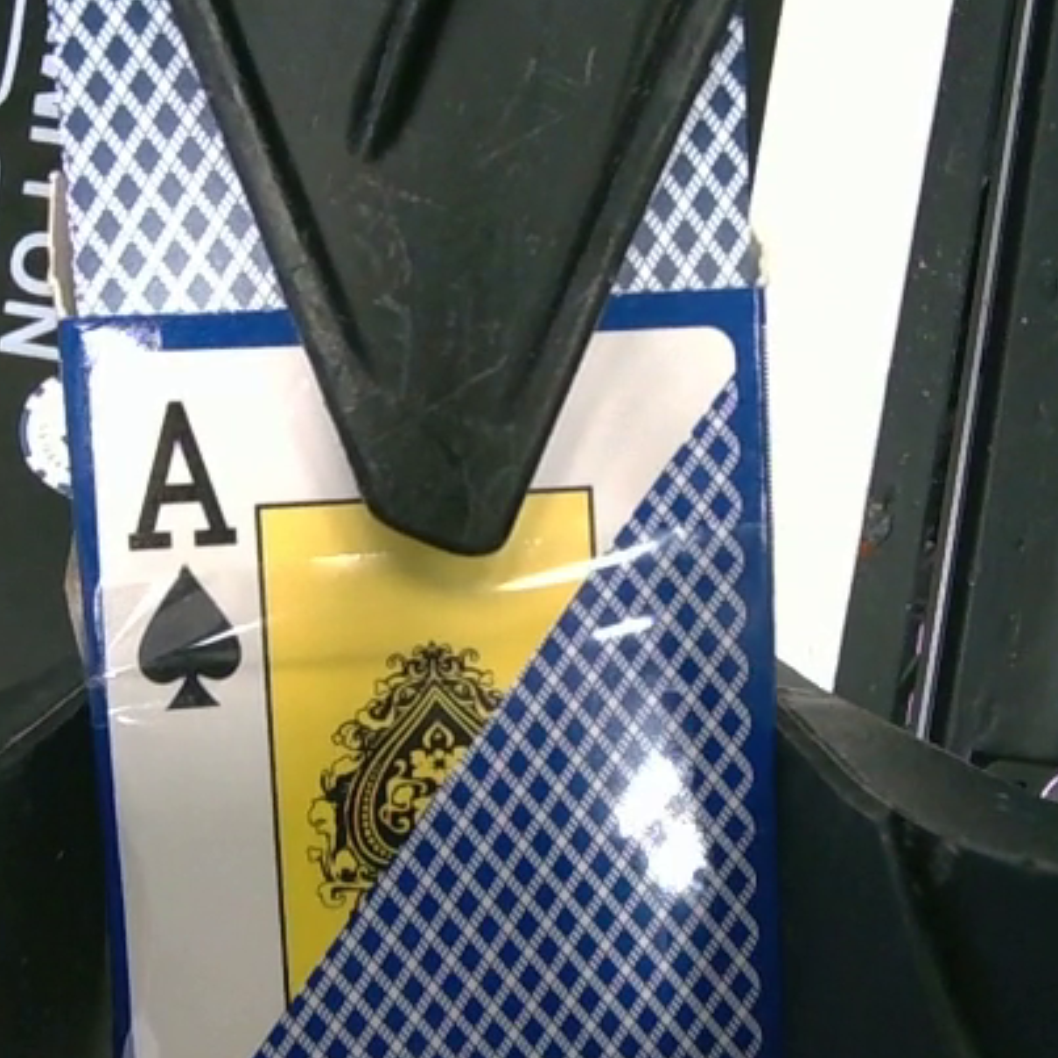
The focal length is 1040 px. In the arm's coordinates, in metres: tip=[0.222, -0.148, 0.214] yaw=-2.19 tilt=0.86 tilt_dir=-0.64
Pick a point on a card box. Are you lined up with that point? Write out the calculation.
Card box: at (431, 922)
Going straight down, the gripper lands at: (443, 629)
Error right in the image: about 0.000 m
Error up in the image: about -0.022 m
Image right, in the arm's axes = (cos(yaw), sin(yaw)) = (cos(-2.19), sin(-2.19)) = (-0.580, -0.814)
Image up, in the arm's axes = (-sin(yaw), cos(yaw)) = (0.814, -0.580)
Move = error right * image right + error up * image up = 0.000 * (-0.580, -0.814) + (-0.022) * (0.814, -0.580) = (-0.018, 0.013) m
Target = tip + move = (0.222, -0.148) + (-0.018, 0.013) = (0.204, -0.135) m
Length of the move = sqrt((-0.018)^2 + 0.013^2) = 0.022 m
Lined up (within 0.02 m)? 0.022 >= 0.02, so no
